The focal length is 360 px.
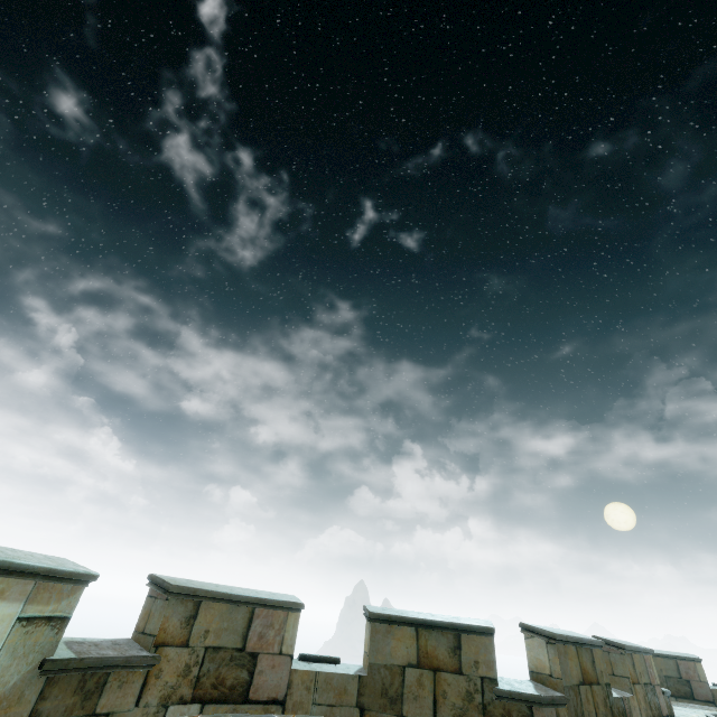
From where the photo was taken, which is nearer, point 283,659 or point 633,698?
point 283,659

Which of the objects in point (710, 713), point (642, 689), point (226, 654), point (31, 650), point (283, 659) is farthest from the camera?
point (710, 713)

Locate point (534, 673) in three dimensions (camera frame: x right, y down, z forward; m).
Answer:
(3.16, 5.64, 6.41)

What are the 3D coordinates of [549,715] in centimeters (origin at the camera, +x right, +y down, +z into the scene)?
(301, 562, 565)

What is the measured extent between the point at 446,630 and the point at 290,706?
283 centimetres

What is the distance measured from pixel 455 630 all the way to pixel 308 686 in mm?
2656

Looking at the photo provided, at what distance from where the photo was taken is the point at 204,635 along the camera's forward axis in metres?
5.36

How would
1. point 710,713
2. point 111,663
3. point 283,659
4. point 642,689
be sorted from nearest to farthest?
point 111,663, point 283,659, point 642,689, point 710,713

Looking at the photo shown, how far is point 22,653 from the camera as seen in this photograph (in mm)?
3572

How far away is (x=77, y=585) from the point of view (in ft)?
13.6

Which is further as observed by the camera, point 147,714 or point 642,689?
point 642,689

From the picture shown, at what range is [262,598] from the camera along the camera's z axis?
602 centimetres

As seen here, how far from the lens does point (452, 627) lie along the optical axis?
6414 mm

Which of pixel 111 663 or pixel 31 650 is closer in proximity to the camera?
pixel 31 650

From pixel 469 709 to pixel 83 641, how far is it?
5.83 m

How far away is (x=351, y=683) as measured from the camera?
6012 mm

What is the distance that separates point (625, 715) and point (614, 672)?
1.15 meters

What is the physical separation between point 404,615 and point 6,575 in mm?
5939

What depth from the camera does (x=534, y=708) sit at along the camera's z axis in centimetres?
564

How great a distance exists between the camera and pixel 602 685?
23.1ft

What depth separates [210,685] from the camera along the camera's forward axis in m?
5.22

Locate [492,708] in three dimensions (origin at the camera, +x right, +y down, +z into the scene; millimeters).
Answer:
(2150, 5623, 5758)

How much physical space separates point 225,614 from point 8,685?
272 centimetres
